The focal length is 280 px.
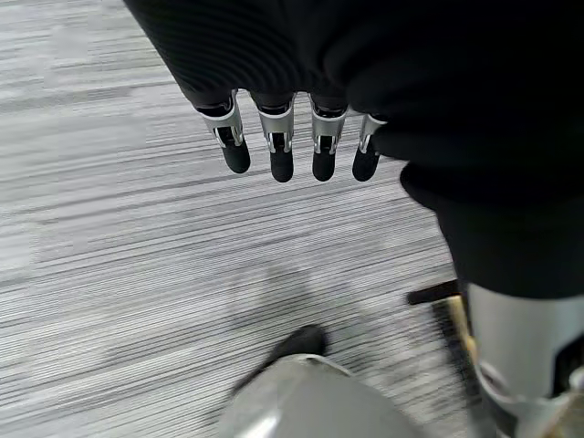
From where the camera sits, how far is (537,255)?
0.06 m

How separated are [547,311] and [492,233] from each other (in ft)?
0.08

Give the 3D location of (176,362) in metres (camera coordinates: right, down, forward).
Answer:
(-0.193, 0.201, 0.453)

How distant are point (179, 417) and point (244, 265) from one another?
0.25m

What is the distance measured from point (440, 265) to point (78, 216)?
69.3cm

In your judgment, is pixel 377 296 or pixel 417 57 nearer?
pixel 417 57

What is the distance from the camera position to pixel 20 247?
0.49 m

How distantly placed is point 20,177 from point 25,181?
14 mm

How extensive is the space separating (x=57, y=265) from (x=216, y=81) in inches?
22.23

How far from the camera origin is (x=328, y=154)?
0.573 feet

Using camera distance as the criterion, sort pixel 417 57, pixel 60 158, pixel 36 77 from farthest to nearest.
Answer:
pixel 36 77 > pixel 60 158 > pixel 417 57

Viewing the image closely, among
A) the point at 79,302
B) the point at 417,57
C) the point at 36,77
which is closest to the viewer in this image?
the point at 417,57

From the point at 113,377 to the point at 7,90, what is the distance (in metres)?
0.67

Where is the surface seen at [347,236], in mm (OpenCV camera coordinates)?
(98, 3, 572)

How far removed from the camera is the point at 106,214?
1.744ft

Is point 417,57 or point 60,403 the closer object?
point 417,57

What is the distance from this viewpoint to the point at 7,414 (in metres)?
0.40

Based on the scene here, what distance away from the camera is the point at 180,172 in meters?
0.58

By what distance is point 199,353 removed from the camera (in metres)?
0.46

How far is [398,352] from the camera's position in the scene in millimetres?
501

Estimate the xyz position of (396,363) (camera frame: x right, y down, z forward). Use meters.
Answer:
(0.169, 0.221, 0.494)

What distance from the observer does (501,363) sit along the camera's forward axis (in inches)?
3.10

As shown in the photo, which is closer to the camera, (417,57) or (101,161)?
(417,57)
